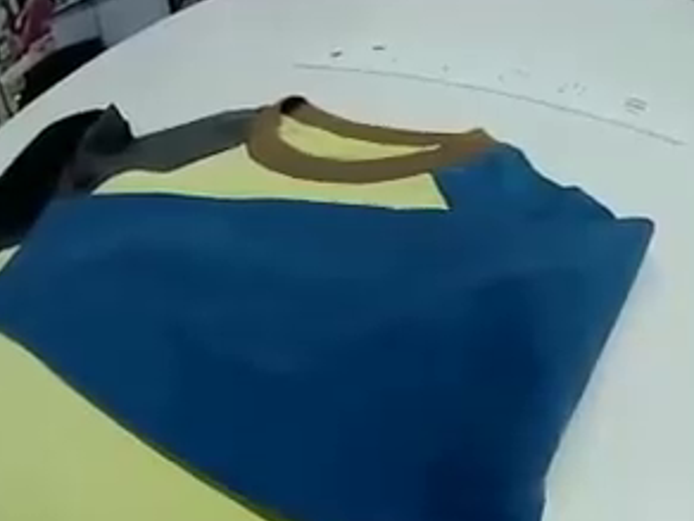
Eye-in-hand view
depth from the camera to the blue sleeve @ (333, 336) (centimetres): 15.9
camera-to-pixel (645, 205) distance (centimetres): 20.4
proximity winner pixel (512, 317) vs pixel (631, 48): pixel (512, 317)
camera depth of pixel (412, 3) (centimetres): 50.9
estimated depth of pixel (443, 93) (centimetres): 31.0
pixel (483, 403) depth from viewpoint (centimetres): 12.6
